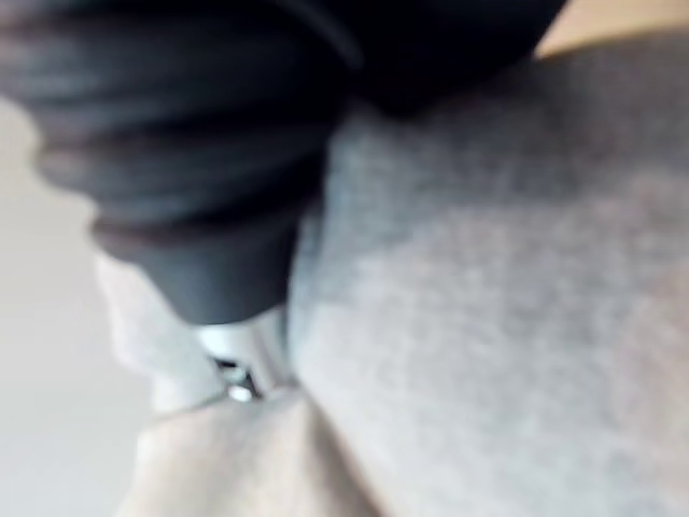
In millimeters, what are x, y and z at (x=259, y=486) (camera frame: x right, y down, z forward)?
(-19, 54, 82)

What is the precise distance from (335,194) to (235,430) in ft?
0.228

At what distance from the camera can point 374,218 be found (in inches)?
2.59

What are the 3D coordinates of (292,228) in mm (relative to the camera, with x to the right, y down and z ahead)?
(-9, -9, 68)

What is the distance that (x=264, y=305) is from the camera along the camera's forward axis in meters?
0.073

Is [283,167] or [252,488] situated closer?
[283,167]

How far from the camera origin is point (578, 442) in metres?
0.052

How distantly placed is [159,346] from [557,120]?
0.108 m

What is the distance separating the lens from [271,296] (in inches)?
2.85

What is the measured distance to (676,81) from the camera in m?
0.050

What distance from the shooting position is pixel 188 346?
0.302 ft

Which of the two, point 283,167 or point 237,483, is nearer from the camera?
point 283,167

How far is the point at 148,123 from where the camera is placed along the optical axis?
0.169 ft

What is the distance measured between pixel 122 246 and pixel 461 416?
7.2cm

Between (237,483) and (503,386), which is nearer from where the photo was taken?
(503,386)

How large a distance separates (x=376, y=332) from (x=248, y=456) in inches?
2.05

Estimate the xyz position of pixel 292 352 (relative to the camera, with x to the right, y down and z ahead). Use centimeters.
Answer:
(-1.0, 2.0, 7.7)

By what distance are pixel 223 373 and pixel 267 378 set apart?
0.012 meters

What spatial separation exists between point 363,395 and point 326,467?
23mm

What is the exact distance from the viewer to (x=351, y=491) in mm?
73

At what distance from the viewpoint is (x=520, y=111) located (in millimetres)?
62
